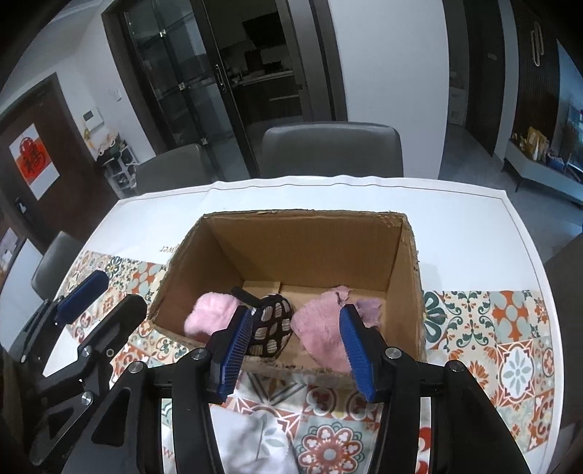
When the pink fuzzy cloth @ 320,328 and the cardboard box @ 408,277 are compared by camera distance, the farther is the pink fuzzy cloth.
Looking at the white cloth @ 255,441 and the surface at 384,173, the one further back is the surface at 384,173.
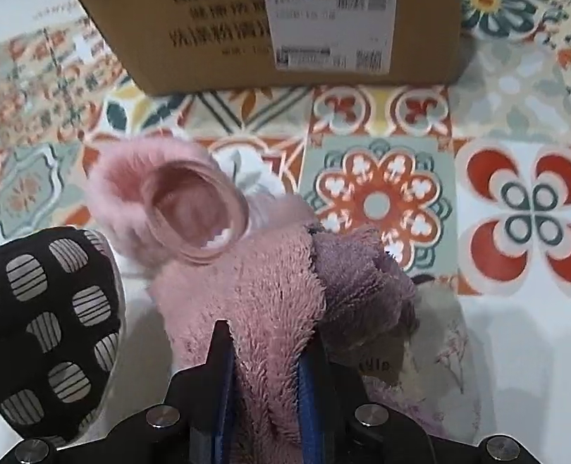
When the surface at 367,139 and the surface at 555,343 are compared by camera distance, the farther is the surface at 367,139.
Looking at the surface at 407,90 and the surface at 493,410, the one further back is the surface at 407,90.
